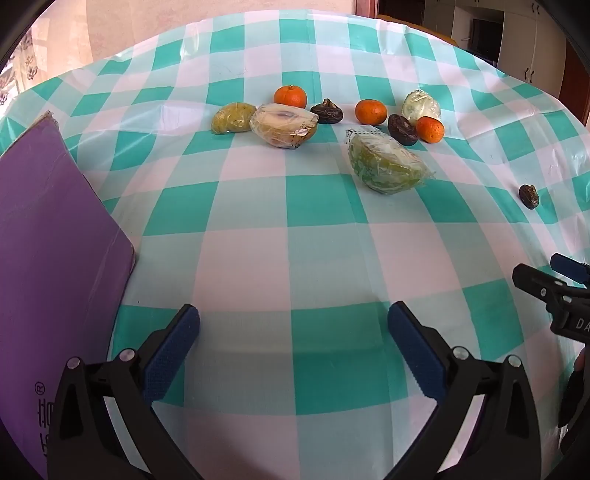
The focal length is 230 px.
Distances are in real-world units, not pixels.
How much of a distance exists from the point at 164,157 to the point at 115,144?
86 millimetres

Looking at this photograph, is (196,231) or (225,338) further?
(196,231)

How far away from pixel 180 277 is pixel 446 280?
0.171 metres

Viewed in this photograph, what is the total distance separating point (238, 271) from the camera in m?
0.132

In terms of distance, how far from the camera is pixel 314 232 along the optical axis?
14.9 cm

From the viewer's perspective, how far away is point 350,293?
0.123 metres

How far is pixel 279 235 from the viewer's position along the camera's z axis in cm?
14.7

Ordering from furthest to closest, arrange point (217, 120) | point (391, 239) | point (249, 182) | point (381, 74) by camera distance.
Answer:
point (381, 74) > point (217, 120) > point (249, 182) > point (391, 239)

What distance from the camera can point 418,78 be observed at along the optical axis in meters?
0.265

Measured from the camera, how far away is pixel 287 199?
16.8cm

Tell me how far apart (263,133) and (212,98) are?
0.170 metres

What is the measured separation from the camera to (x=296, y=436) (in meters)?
0.078

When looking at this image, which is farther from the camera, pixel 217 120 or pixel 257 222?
pixel 217 120

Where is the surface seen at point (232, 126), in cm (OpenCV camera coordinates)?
(-7.1, -13.5, 23.2)

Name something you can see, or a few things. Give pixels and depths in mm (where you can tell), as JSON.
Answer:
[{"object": "flat purple box", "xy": [55, 240]}, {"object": "fruits", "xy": [332, 118], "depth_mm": 241}]

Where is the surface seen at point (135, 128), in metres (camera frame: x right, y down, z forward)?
(-0.206, -0.149, 0.214)

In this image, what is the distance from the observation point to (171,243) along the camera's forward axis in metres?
0.145

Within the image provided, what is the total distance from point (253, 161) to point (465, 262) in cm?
20.0
